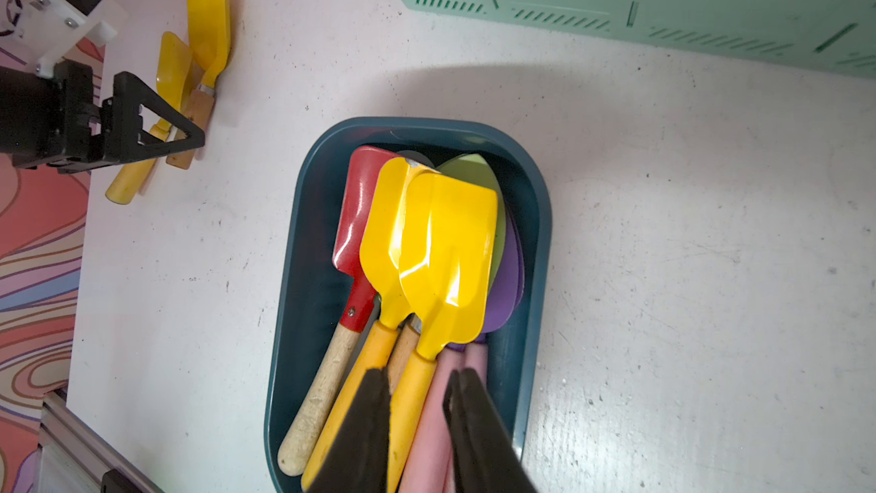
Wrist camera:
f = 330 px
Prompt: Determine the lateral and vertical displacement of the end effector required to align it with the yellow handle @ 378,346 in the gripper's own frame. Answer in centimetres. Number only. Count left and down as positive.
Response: (+3, +9)

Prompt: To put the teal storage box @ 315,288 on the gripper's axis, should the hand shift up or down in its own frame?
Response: down

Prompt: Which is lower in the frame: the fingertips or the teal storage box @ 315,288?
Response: The fingertips.

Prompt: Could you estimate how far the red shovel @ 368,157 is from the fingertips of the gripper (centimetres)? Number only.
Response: 16

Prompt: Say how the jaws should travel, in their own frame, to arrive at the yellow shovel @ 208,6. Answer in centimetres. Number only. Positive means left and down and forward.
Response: (+24, -10, +34)

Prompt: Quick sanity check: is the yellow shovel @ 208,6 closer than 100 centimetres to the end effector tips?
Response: Yep.

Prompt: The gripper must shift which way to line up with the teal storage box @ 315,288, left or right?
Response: left

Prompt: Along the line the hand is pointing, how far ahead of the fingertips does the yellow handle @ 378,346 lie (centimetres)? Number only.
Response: 9

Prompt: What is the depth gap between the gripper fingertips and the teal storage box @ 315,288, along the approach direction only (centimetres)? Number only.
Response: 14

